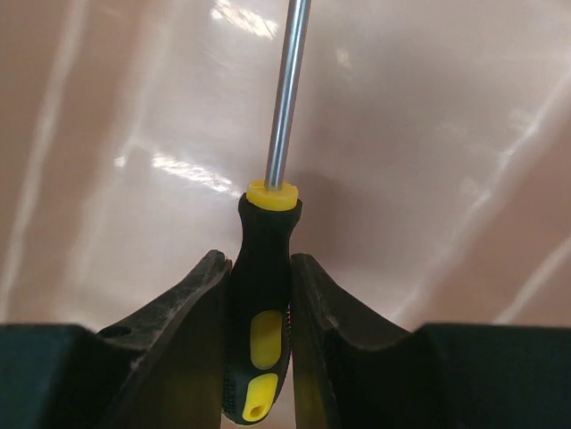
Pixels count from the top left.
Question: How far off is the point at (368, 321) from whoever took this picture? (Unit: cm)
Answer: Around 8.1 cm

Question: How far off is the point at (199, 217) from whoever took this picture? (Unit: cm)
Answer: Around 18.0 cm

Question: How far off is the point at (436, 62) from whoever took this picture? (Unit: cm)
Answer: Around 15.4 cm

